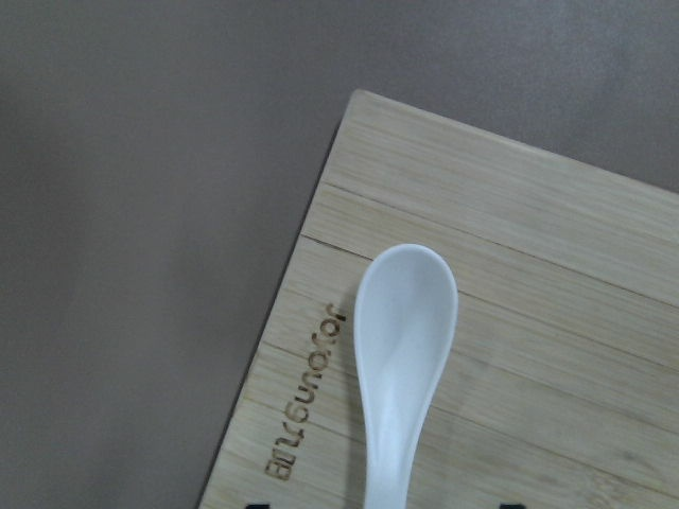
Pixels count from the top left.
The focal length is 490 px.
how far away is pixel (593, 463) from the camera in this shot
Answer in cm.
Roughly 18.3 centimetres
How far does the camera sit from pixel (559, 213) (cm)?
Roughly 18.8 centimetres
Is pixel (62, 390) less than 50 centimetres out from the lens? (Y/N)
Y
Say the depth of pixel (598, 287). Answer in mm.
Roughly 186 millimetres
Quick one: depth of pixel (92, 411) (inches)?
Roughly 8.3 inches
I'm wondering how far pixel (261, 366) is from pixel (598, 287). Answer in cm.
Roughly 13.3 centimetres
